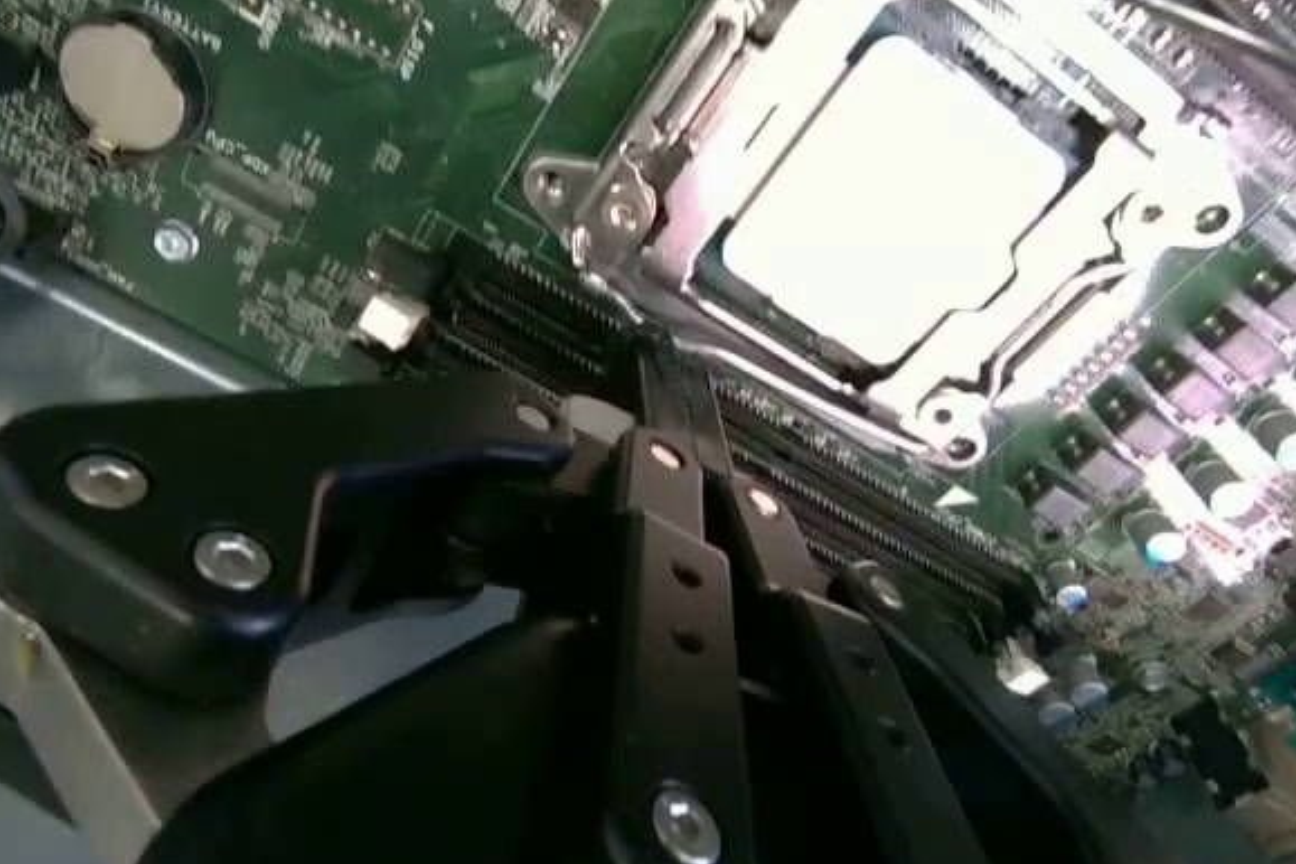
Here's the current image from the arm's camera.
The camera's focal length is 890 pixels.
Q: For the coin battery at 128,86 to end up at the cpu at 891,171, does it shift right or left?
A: right
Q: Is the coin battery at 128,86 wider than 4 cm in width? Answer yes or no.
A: no
